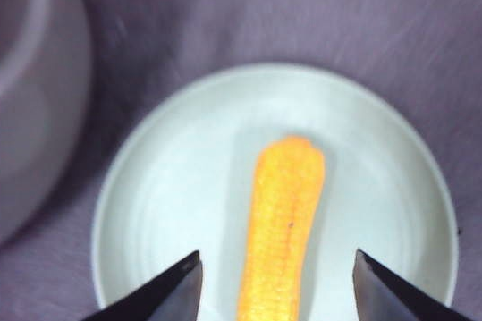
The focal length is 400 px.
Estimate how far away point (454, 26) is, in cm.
26.7
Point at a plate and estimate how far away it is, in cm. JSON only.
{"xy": [380, 176], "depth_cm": 24.7}
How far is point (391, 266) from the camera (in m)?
0.24
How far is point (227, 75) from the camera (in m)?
0.23
